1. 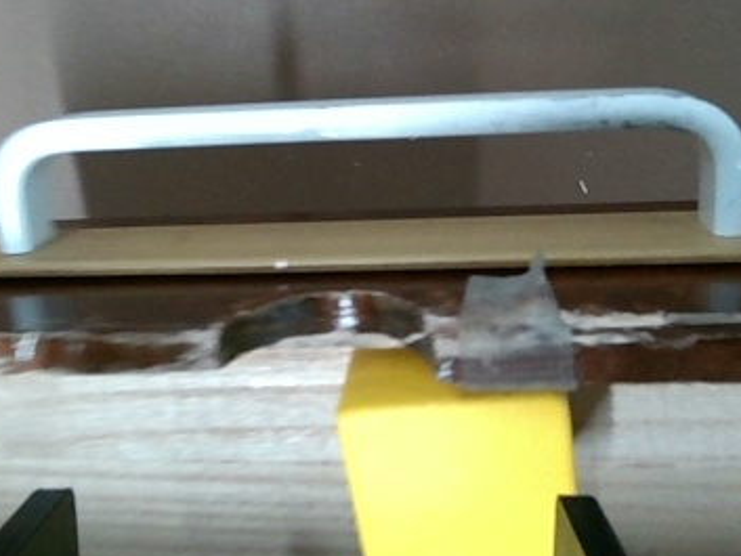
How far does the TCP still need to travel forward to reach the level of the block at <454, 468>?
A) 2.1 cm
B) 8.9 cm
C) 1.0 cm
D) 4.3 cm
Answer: A
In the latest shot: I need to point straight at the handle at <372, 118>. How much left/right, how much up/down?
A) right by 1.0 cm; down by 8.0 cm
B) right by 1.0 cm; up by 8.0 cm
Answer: B
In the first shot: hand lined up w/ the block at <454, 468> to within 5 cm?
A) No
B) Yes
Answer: B
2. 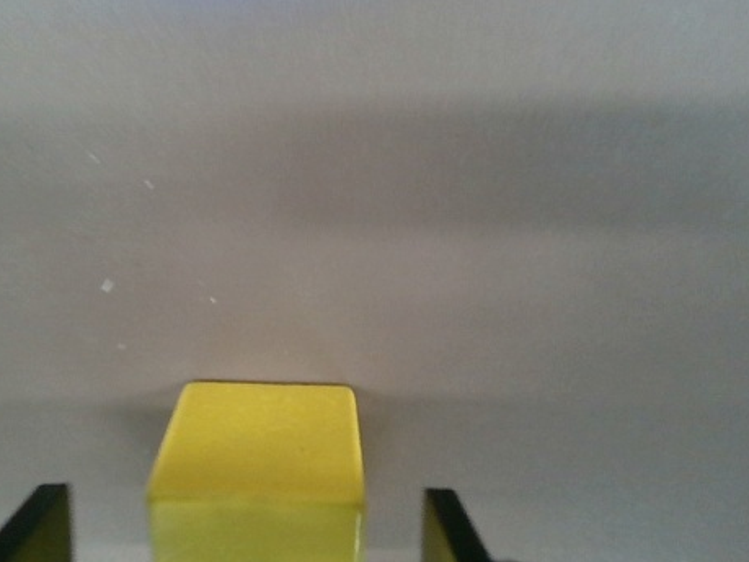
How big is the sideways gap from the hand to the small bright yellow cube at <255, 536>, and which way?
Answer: Right by 0.2 cm
